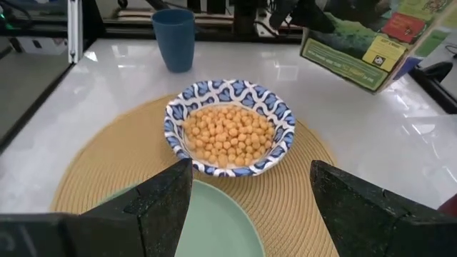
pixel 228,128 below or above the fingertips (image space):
above
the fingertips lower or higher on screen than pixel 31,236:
higher
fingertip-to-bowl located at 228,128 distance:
9.0 in
